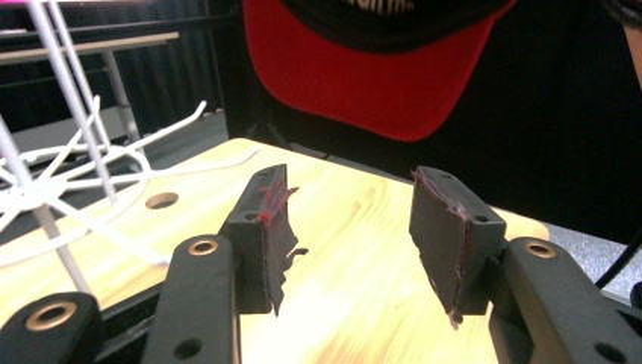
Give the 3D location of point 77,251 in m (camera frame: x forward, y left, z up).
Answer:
(0.418, 0.312, -0.088)

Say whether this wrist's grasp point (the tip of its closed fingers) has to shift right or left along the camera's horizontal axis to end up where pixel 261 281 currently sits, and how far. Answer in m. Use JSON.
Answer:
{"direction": "left", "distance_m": 0.024}

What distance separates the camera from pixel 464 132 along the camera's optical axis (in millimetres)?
1248

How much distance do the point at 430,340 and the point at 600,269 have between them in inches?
44.97

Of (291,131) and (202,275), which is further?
(291,131)

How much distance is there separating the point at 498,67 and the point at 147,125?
2.139 meters

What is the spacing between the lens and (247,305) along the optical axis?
8.0cm

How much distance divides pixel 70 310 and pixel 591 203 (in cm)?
146.6

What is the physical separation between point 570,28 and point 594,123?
0.305m

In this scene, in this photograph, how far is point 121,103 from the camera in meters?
1.607

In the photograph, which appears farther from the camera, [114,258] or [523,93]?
[523,93]

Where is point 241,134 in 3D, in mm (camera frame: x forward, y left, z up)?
(1668, 404, 245)

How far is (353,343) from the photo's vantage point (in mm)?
305

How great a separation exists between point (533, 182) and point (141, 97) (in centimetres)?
226.7

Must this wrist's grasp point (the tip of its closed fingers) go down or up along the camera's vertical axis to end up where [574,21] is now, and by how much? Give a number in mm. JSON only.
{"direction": "up", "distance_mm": 472}

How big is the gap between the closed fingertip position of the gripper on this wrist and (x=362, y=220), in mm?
361

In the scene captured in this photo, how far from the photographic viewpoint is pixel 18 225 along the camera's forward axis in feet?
4.775

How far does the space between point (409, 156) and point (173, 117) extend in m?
1.785

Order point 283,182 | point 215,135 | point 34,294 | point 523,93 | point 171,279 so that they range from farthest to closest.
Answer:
point 215,135, point 523,93, point 34,294, point 283,182, point 171,279

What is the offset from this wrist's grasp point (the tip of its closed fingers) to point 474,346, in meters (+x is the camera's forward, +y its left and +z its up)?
(0.186, -0.131, -0.143)

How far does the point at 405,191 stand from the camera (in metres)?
0.530

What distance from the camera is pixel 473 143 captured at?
1.246 meters

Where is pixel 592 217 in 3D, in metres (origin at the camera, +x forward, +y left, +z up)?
(1.157, -0.964, -0.124)

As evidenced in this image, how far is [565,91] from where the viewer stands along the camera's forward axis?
40.39 inches

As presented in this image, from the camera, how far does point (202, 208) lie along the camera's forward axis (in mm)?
496

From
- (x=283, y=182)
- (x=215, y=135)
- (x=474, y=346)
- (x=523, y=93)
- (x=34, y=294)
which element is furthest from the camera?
(x=215, y=135)

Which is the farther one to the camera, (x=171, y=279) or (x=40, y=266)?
(x=40, y=266)
